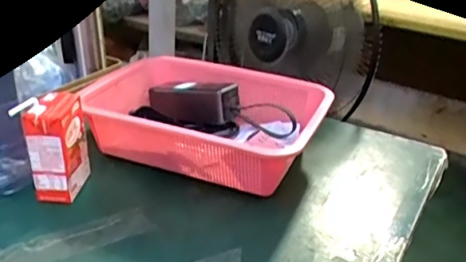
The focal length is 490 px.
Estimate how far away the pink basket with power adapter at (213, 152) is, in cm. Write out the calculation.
Endpoints: (81, 89), (305, 146)
Physical span ≈ 30.8 cm
Span in the image = √((305 − 81)² + (146 − 89)²) = 231 px
Distance from the camera = focal length × physical span ÷ span in the image = 490 × 30.8 ÷ 231 = 65.3 cm
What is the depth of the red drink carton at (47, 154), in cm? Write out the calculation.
Endpoints: (42, 96), (69, 203)
Physical span ≈ 12.3 cm
Span in the image = √((69 − 42)² + (203 − 96)²) = 110 px
Distance from the camera = focal length × physical span ÷ span in the image = 490 × 12.3 ÷ 110 = 54.8 cm
